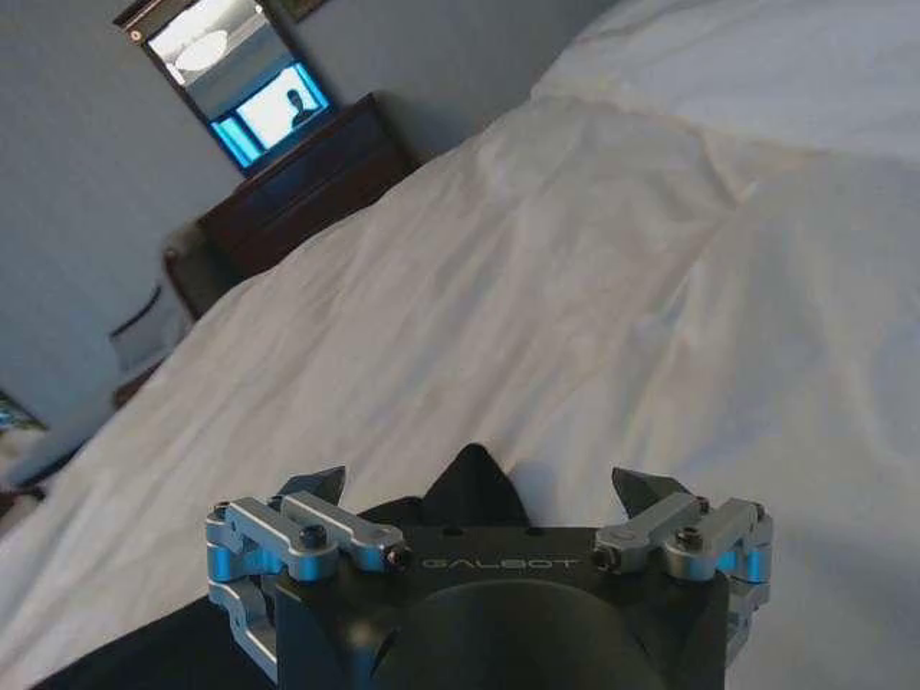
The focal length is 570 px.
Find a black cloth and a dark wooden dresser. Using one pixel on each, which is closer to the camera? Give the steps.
Black cloth: at (187, 650), depth ≈ 32.5 cm
Dark wooden dresser: at (352, 158), depth ≈ 286.4 cm
Depths: 32.5 < 286.4
Answer: black cloth
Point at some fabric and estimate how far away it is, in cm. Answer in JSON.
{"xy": [653, 291], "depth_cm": 36.3}
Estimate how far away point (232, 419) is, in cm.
64.4
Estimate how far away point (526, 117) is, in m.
1.08
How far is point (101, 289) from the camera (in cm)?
357.7
